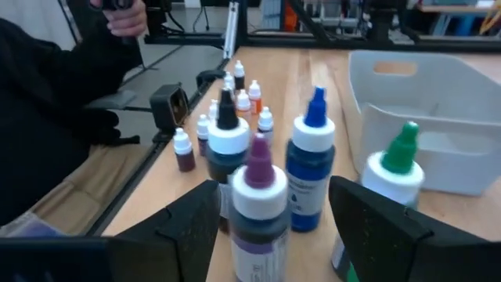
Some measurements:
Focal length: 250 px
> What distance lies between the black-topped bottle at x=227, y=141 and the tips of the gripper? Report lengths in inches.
Approximately 2.4 inches.
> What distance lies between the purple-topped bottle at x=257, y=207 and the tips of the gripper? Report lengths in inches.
Approximately 0.8 inches.
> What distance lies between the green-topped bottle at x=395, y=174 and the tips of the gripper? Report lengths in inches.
Approximately 2.5 inches.
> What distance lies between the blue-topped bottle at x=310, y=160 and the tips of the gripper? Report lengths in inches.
Approximately 2.6 inches.
